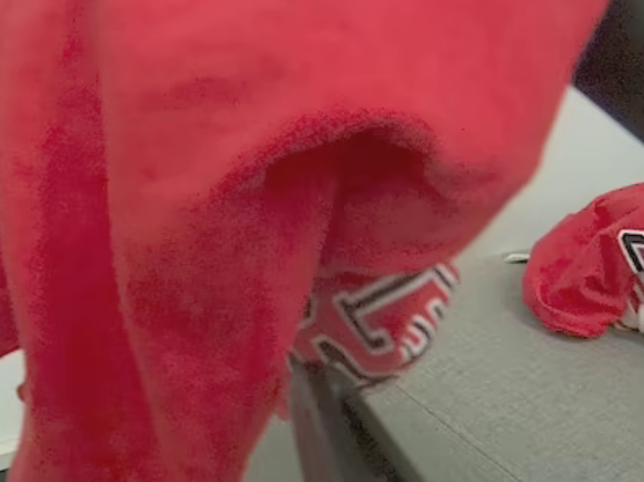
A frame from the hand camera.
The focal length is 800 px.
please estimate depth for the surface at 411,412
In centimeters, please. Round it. ~56 cm.
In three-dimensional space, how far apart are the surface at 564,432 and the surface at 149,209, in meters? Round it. ~0.49 m.
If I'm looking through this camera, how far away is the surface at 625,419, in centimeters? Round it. ~55 cm.
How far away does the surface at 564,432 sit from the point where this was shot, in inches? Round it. ~21 in.
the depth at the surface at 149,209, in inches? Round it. ~3 in.
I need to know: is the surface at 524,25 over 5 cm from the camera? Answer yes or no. Yes.
